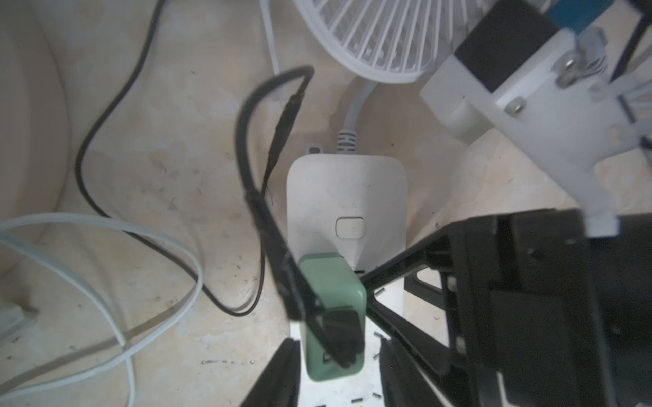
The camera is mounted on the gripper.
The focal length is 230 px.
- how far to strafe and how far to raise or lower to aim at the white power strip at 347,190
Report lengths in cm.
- right: 1.0cm and up: 4.0cm
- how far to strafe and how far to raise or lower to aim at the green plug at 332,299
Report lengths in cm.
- right: 0.1cm and up: 1.8cm
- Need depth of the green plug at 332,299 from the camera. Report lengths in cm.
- 8.8cm
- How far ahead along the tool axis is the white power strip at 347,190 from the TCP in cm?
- 5.1cm
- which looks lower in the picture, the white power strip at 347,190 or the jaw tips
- the jaw tips
